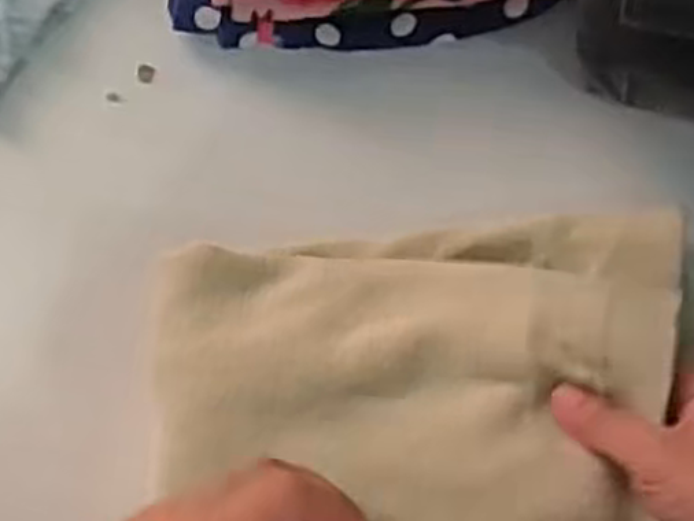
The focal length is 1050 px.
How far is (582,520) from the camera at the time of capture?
1.448 ft

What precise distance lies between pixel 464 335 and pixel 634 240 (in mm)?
112

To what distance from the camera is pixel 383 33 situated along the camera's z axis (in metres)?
0.537

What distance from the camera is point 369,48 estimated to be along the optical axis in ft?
1.782

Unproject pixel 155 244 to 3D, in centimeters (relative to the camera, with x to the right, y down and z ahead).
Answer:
(-9.9, -0.8, 53.6)

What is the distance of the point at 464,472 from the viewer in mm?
447

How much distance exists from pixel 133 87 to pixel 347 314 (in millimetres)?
170

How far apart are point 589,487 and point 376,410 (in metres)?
0.091

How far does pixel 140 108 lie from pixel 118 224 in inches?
2.40

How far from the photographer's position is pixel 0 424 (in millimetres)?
517

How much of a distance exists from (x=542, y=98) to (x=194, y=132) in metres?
0.180

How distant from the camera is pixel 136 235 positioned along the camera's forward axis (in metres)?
0.534

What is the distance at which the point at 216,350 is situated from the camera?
47.3 cm

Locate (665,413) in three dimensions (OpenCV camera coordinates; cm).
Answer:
(12.6, 6.0, 43.7)

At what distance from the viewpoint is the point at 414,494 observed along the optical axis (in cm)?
45.1

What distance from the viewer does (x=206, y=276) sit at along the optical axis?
48.4 centimetres

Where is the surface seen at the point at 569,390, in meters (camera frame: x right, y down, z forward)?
(0.091, 0.053, 0.451)

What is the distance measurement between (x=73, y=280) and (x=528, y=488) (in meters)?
0.243
